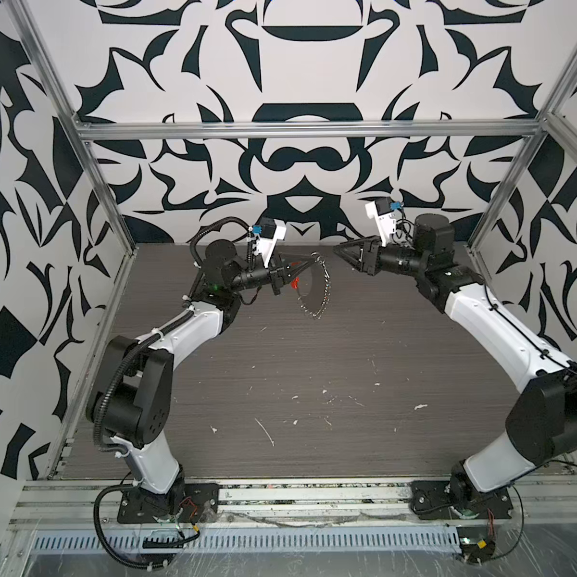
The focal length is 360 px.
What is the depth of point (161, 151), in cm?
102.3
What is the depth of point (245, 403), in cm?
89.7
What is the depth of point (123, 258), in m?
1.27
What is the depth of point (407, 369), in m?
0.96
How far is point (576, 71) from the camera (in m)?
0.84
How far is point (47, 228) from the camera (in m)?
0.88
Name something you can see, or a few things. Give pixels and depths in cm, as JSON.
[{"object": "aluminium frame back bar", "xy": [522, 130], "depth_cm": 97.8}]
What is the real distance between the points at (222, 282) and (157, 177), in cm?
58.1
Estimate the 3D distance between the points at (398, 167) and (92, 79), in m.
0.84
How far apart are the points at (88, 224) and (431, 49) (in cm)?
99.7
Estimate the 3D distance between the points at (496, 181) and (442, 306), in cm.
70.5
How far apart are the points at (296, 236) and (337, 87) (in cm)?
48.5
